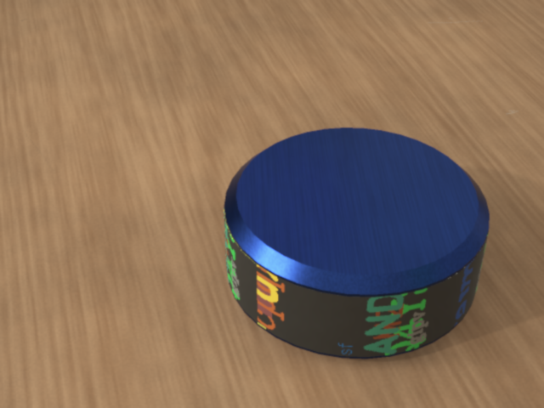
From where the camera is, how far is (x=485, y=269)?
0.972 feet

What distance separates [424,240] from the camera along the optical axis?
0.254 meters

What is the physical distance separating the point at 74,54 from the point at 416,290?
0.244m

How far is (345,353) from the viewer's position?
0.844ft

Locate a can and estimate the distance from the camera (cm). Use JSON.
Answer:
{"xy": [354, 241], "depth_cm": 25.4}

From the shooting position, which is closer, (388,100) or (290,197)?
(290,197)

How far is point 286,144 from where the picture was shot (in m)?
0.295

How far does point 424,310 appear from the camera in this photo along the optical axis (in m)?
0.251

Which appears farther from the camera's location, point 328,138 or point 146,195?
point 146,195

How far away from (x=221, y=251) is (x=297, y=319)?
58mm

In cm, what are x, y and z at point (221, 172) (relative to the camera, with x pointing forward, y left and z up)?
(34.1, 2.0, 1.2)

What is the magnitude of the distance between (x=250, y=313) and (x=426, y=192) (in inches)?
2.68

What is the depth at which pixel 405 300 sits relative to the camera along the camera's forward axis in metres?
0.245

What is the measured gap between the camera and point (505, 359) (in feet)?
0.865

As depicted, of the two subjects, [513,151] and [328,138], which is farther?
[513,151]

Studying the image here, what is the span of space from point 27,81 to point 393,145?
0.192m

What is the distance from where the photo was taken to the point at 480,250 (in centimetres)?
25.9

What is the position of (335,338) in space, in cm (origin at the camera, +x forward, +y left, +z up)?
(25.4, -1.9, -4.0)
